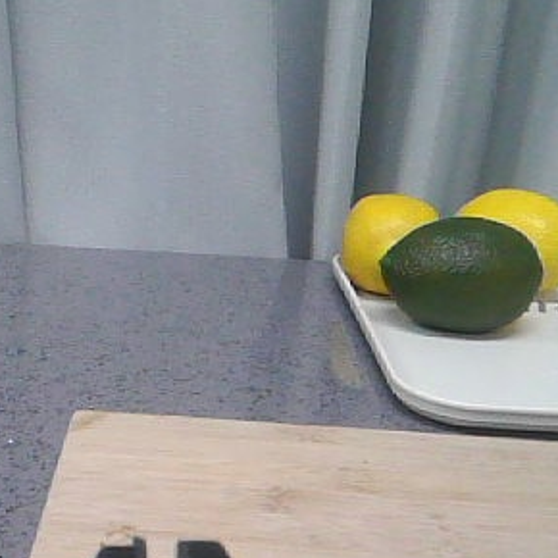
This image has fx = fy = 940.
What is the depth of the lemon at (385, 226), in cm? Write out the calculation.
Real size ≈ 6.1 cm
Edge pixels: (352, 280), (405, 195)
Size in pixels = √((405 − 352)² + (280 − 195)²) = 100 px
Depth = focal length × real size / size in pixels = 940 × 6.1 / 100 = 57.3 cm
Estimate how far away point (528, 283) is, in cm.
51.4
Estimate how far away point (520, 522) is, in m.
0.323
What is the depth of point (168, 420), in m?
0.382
